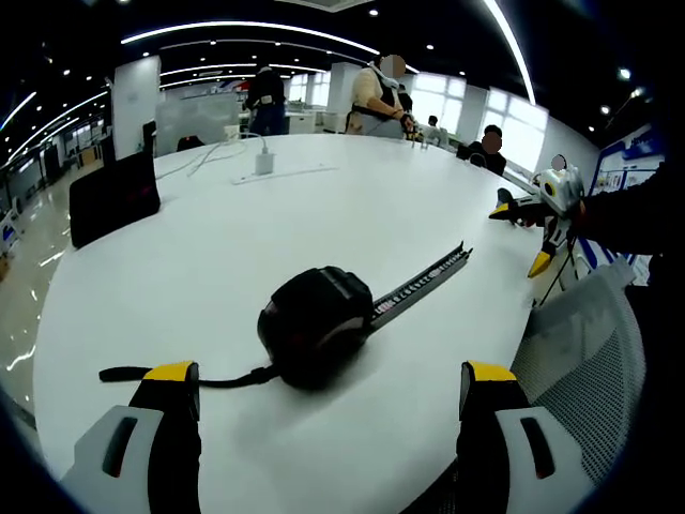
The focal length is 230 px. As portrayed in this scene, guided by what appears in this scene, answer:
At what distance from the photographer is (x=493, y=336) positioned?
0.223 meters

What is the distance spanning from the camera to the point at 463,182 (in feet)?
2.612

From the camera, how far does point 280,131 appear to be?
8.533ft

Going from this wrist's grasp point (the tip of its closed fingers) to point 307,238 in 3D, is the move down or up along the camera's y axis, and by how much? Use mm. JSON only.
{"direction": "up", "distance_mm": 91}

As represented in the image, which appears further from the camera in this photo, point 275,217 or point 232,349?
point 275,217

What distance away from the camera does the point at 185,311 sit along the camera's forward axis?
19.5cm

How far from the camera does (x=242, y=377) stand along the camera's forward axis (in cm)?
15.5

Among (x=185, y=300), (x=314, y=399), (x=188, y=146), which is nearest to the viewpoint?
(x=314, y=399)

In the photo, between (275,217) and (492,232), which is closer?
(275,217)

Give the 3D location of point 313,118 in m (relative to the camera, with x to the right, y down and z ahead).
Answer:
(-0.394, -2.333, 3.167)

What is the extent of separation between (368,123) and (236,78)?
5.538 meters

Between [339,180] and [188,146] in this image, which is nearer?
[339,180]

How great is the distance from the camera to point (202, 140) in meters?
0.848

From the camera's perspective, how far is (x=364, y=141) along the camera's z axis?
3.612ft

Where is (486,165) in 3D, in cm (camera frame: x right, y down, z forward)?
(119.5, -76.4, 140.5)

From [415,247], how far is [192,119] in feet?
3.731

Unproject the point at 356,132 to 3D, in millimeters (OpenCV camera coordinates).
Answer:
(143, -927, 1441)

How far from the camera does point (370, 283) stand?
0.885 ft

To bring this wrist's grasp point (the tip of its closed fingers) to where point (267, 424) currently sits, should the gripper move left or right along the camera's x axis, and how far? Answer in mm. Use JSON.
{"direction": "left", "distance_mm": 56}

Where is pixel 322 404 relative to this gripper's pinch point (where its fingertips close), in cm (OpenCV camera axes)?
(-1.5, 5.5, 3.8)

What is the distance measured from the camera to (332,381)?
0.558 feet

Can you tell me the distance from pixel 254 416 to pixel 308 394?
48 millimetres

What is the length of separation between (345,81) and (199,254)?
20.744ft

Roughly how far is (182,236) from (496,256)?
56.2 centimetres

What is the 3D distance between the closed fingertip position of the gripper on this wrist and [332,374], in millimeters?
71

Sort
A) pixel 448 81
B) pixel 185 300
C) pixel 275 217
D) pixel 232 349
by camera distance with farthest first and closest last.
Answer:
pixel 448 81
pixel 275 217
pixel 185 300
pixel 232 349

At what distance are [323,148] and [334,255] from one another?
67.5 centimetres
